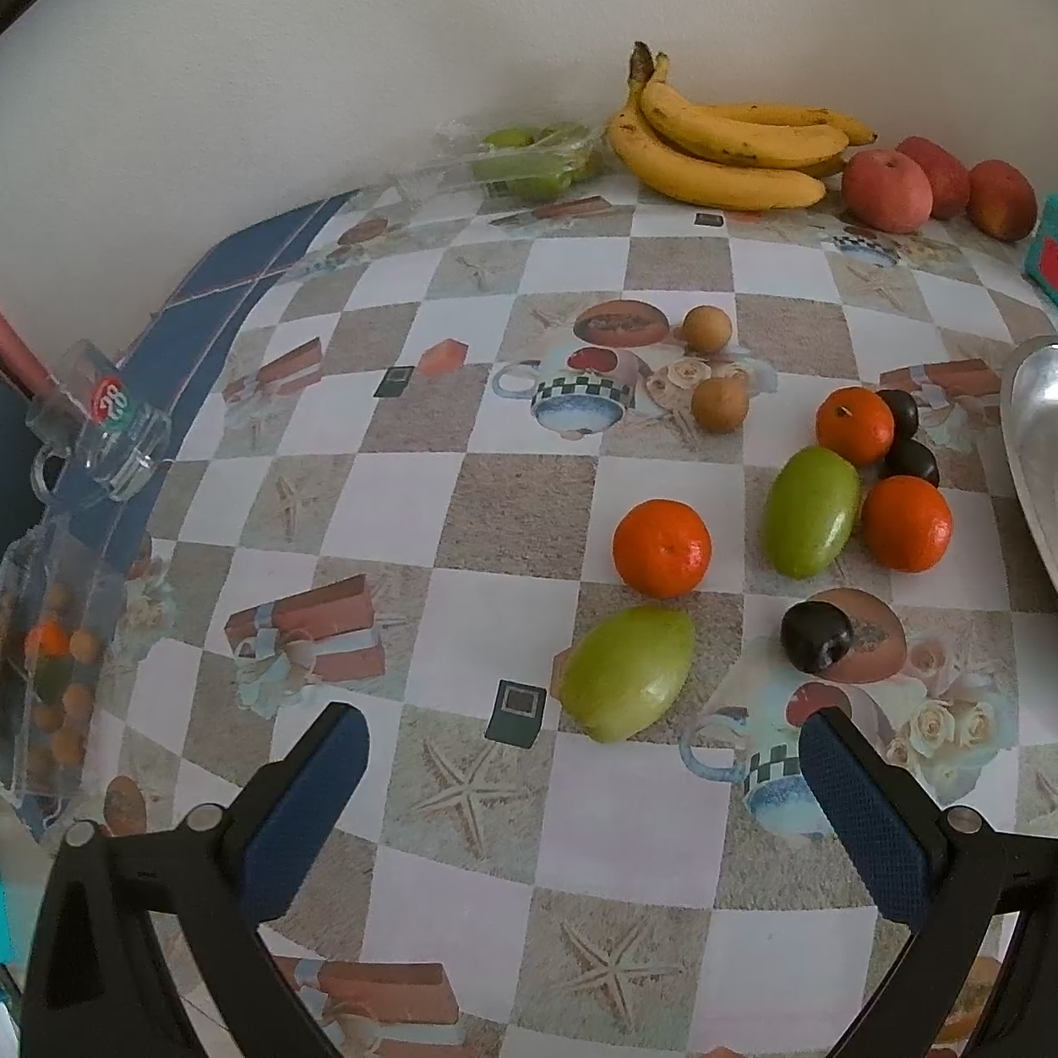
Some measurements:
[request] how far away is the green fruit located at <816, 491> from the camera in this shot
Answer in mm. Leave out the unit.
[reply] 177
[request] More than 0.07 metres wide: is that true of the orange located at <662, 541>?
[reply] No.
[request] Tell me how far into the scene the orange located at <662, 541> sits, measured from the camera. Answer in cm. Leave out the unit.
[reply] 18.0
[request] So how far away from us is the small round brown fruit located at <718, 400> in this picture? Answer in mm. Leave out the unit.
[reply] 214
